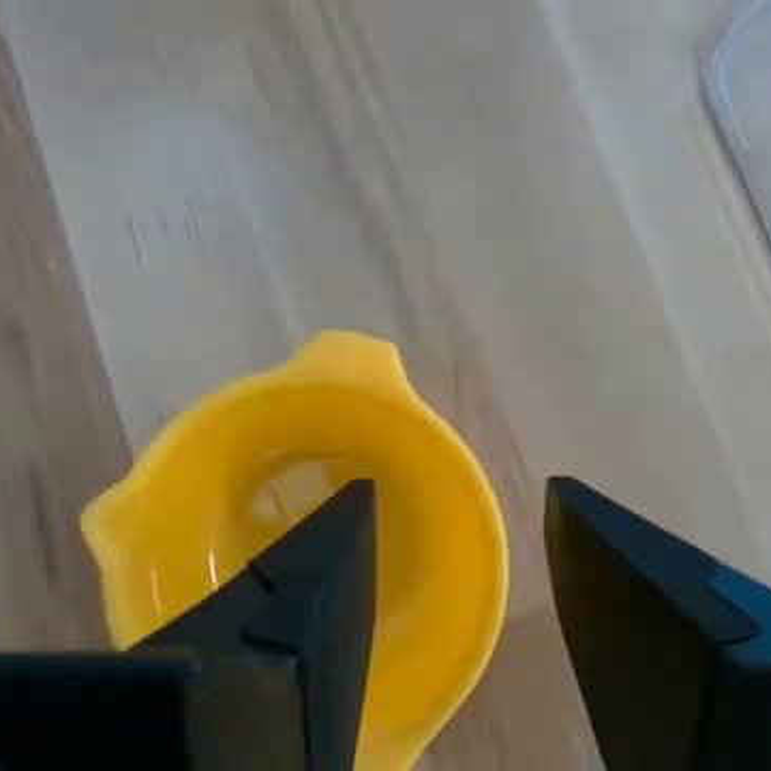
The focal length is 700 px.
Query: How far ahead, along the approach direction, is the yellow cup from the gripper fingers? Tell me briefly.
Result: Looks like 4.3 centimetres.
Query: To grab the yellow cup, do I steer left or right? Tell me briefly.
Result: The answer is left.
